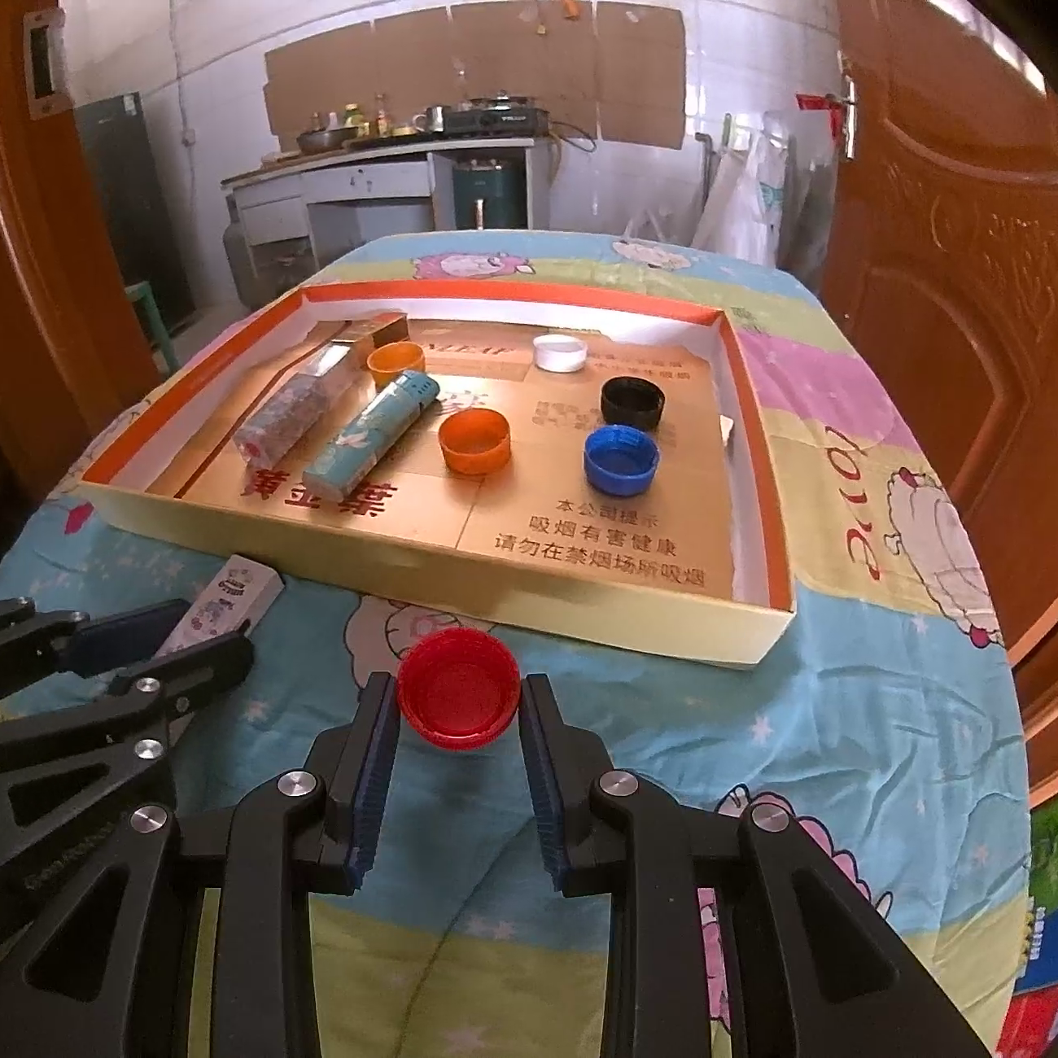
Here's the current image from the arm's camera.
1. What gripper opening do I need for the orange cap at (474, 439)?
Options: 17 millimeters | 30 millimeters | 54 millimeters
30 millimeters
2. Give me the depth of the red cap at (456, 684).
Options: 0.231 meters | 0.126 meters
0.126 meters
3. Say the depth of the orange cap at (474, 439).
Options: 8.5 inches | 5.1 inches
8.5 inches
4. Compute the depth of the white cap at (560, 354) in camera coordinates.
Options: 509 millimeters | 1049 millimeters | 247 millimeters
247 millimeters
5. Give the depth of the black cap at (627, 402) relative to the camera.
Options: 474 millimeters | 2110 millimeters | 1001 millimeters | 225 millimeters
225 millimeters
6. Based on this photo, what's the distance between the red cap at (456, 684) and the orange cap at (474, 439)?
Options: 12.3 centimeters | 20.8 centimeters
12.3 centimeters
